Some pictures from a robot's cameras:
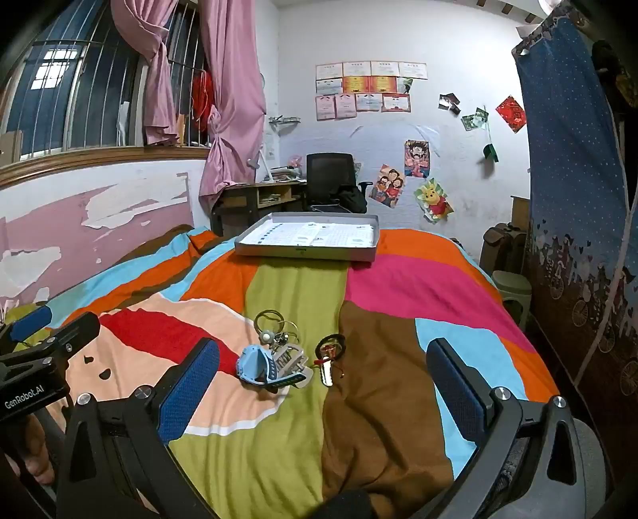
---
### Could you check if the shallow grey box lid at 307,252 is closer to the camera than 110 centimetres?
Yes.

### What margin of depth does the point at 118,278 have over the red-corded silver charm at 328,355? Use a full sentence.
The extra depth of the point at 118,278 over the red-corded silver charm at 328,355 is 38.4 centimetres.

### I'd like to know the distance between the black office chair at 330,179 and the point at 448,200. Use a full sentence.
The real-world distance between the black office chair at 330,179 and the point at 448,200 is approximately 116.1 centimetres.

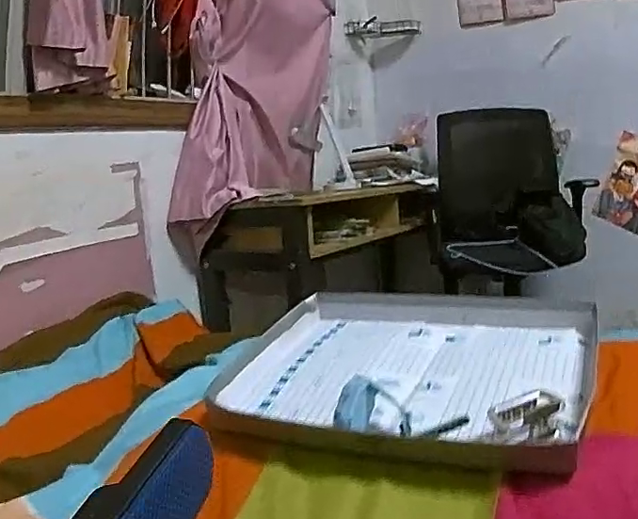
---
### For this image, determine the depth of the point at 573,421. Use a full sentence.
In camera coordinates, the point at 573,421 has a depth of 40.5 centimetres.

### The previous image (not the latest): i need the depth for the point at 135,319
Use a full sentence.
The distance between the lens and the point at 135,319 is 41.3 centimetres.

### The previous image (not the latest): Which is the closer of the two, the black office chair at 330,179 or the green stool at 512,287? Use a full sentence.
Between the black office chair at 330,179 and the green stool at 512,287, the one that comes first in depth is the green stool.

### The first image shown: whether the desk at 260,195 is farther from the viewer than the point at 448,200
No.

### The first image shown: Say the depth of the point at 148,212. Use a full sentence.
Looking through the camera, the point at 148,212 is about 101.6 centimetres away.

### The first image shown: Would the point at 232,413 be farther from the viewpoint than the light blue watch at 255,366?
No.

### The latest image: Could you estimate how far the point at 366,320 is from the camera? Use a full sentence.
Seen from the camera, the point at 366,320 lies at a depth of 69.8 centimetres.

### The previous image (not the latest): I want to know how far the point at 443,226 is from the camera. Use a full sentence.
Relative to the camera, the point at 443,226 sits at a depth of 217.3 centimetres.

